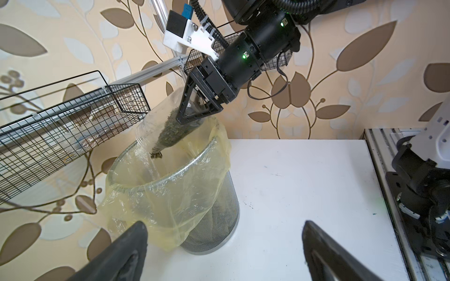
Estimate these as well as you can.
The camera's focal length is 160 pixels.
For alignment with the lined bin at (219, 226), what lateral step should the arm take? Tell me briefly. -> Probably 1.3cm left.
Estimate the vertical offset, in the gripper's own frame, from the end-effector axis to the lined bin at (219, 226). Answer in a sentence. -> It's 27.2cm down in the gripper's frame.
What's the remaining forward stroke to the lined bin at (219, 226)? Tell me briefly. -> 19.9cm from the fingertips.
